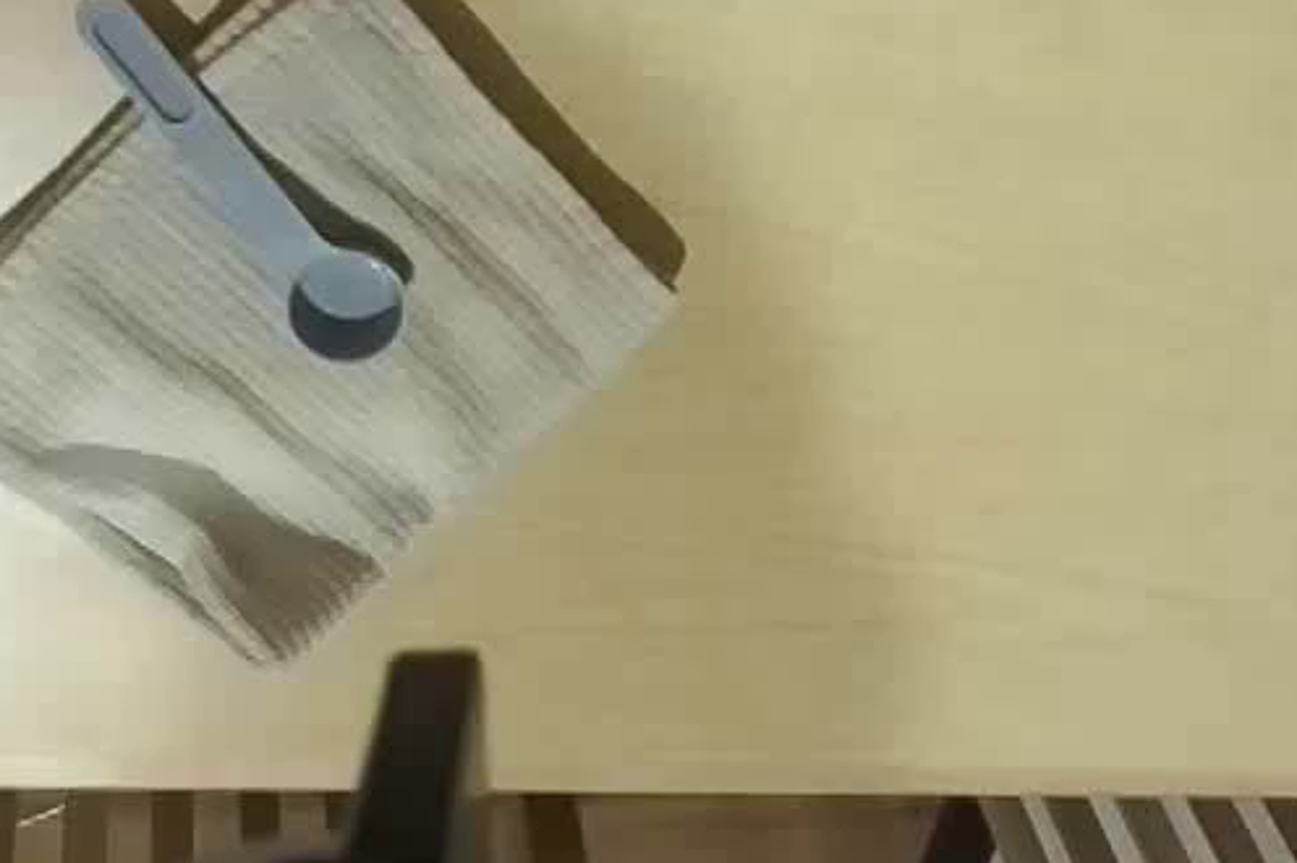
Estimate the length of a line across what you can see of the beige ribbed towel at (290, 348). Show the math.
Real span: about 18.7 cm
Opposite edges: (95, 134), (443, 516)
Span in pixels = sqrt((443 - 95)^2 + (516 - 134)^2) = 517 px
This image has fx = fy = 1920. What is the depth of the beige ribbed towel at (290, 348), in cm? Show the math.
Depth = focal length * real span / span in pixels = 1920 * 18.7 / 517 = 69.4 cm
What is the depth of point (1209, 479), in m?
0.81
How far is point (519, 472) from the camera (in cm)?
73.8
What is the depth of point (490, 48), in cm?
63.6
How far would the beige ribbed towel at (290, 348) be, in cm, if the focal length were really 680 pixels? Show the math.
Depth = focal length * real span / span in pixels = 680 * 18.7 / 517 = 24.6 cm
